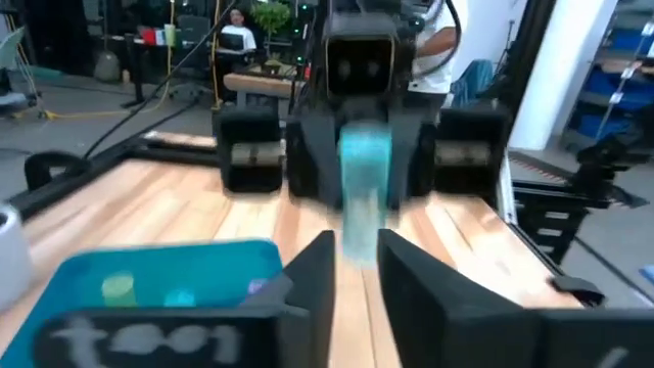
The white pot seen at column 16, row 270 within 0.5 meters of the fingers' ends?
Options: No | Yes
Yes
